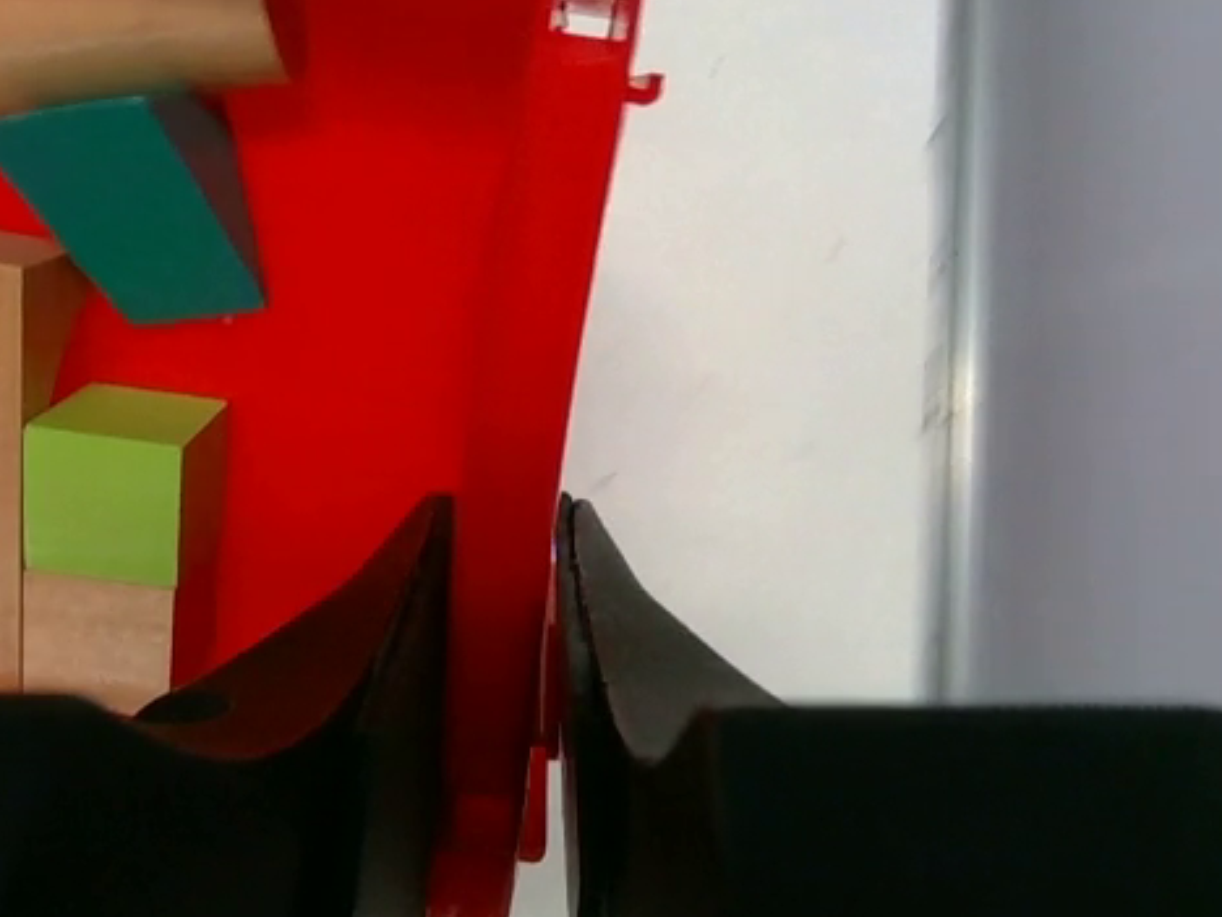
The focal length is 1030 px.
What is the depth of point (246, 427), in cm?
18.8
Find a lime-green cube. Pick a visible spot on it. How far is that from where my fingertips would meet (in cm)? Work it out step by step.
Where the fingertips would meet: at (508, 521), depth ≈ 14.9 cm
Lime-green cube: at (124, 463), depth ≈ 16.5 cm
Ahead = object depth - fingertip depth = 16.5 - 14.9 = 1.6 cm
Right of the fingertips ≈ -6.3 cm
Down from the fingertips ≈ -0.7 cm
Straight-line distance = √(ahead² + right² + down²) = √(1.6² + (-6.3)² + (-0.7)²) = 6.5 cm
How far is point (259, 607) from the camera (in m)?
0.193
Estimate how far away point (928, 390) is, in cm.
37.9
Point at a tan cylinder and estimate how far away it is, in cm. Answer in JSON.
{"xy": [14, 37], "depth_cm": 14.6}
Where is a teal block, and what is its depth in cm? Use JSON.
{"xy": [129, 176], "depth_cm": 15.8}
